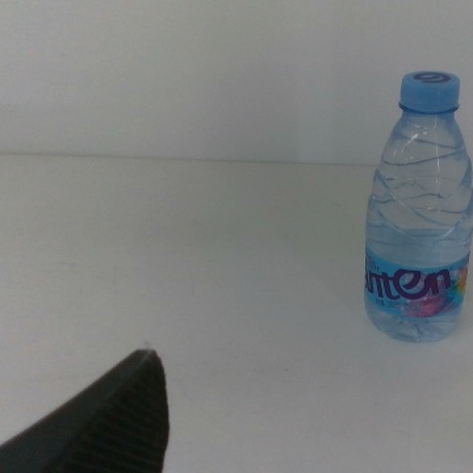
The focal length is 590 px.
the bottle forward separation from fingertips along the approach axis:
0.224 m
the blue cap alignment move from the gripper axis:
0.052 m right and 0.040 m up
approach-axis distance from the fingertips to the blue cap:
0.220 m
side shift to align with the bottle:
0.053 m right
